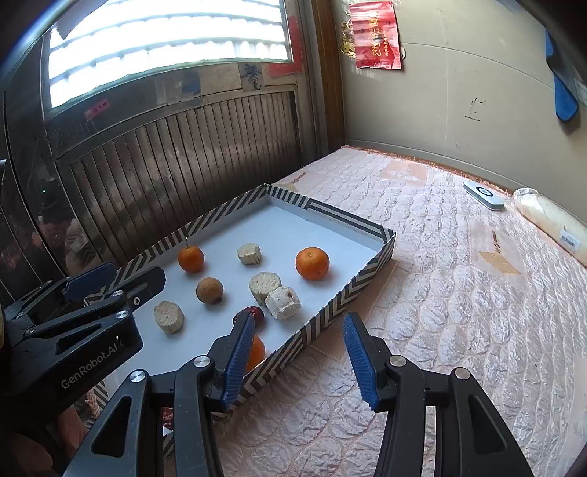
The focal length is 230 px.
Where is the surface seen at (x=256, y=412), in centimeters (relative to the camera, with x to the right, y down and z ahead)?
(-2.9, 11.4, 14.0)

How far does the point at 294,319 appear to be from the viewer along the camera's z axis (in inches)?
7.86

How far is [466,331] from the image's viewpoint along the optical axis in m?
0.162

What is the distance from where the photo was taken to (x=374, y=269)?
21.3 centimetres

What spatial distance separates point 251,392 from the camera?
0.475 ft

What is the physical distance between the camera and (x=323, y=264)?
21.9cm

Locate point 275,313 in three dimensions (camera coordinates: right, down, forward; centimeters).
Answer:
(-1.7, 4.4, 18.8)

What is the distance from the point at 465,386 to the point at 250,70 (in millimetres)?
614

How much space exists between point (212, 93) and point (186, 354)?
464 mm

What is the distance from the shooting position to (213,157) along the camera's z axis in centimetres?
43.1

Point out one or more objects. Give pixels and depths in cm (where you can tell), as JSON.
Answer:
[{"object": "white remote", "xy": [482, 195], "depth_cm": 32.0}, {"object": "bagged white roll", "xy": [554, 222]}, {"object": "dark red date", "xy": [256, 313]}, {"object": "quilted mattress", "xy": [459, 305], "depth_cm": 18.5}, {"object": "orange", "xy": [256, 353]}]

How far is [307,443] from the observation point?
12.0cm

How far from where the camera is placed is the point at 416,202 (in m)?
0.337

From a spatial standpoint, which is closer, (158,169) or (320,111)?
(158,169)

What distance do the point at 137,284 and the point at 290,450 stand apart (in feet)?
0.493

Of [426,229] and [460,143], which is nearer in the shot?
[426,229]

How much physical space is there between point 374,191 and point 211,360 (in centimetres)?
37.8

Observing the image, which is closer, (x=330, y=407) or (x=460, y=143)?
(x=330, y=407)
